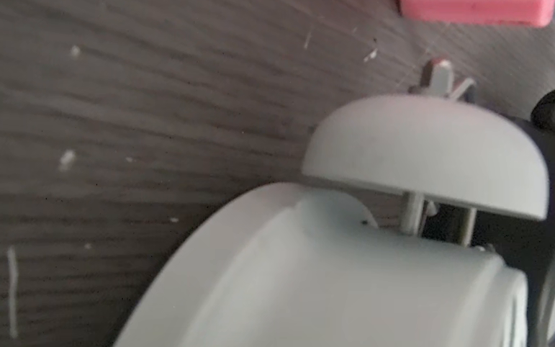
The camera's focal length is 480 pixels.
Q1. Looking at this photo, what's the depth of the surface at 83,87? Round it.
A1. 3 inches

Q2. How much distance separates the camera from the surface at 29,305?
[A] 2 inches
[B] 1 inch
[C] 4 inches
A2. C

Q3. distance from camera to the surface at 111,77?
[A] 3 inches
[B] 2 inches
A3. A

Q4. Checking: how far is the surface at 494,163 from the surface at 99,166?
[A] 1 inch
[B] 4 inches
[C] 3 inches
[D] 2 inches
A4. C

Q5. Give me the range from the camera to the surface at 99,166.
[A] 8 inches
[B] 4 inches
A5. B

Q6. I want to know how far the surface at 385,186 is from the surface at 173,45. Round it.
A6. 2 inches

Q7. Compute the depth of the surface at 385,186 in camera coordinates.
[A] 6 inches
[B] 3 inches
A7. B

